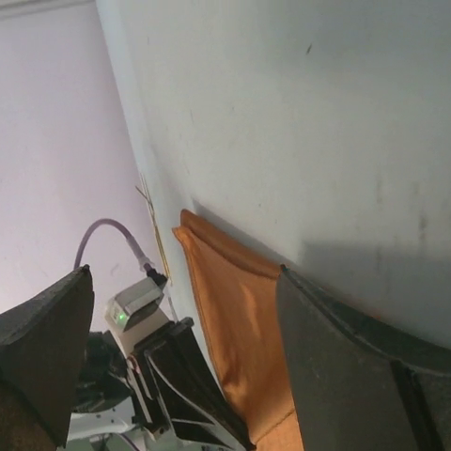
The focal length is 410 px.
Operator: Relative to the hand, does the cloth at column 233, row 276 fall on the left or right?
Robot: Should be right.
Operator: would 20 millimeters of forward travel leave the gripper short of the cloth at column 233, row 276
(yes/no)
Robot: Yes.
